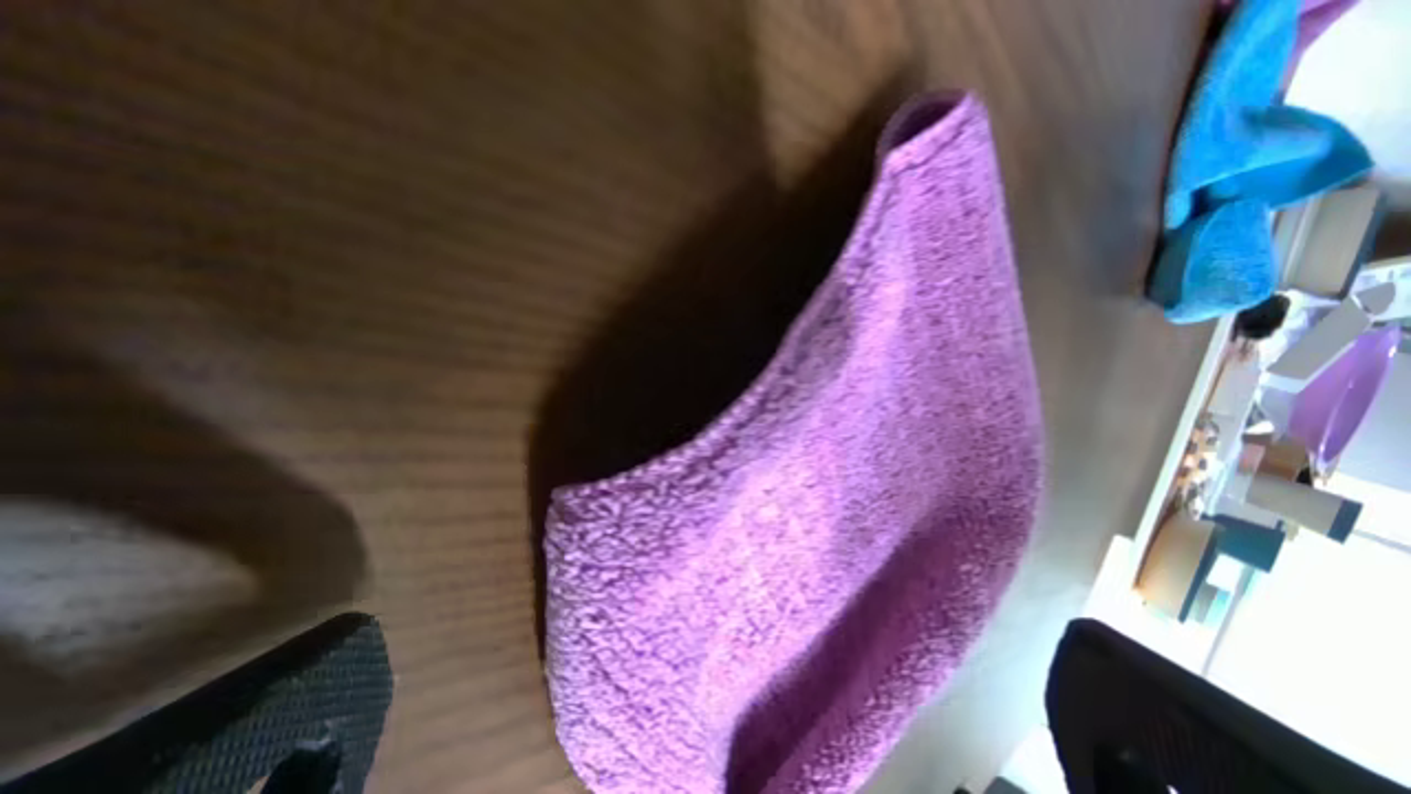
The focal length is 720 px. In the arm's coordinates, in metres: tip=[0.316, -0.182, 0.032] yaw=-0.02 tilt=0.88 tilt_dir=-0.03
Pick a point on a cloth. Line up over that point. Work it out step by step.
Cloth: pixel (781, 570)
Where the gripper would land: (569, 564)
Gap right in the picture ≈ 0.058 m
Gap up in the picture ≈ -0.037 m
Picture right, in the arm's axes = (cos(yaw), sin(yaw)) = (cos(-0.02), sin(-0.02)) = (1.000, -0.020)
Picture up, in the arm's axes = (-sin(yaw), cos(yaw)) = (0.020, 1.000)
Move = gap right × picture right + gap up × picture up = 0.058 × (1.000, -0.020) + (-0.037) × (0.020, 1.000) = (0.057, -0.038) m
Target = tip + move = (0.316, -0.182) + (0.057, -0.038) = (0.373, -0.220) m
Length of the move = √(0.057² + (-0.038)²) = 0.069 m
Lined up already (within 0.02 m)? 0.069 ≥ 0.02, so no
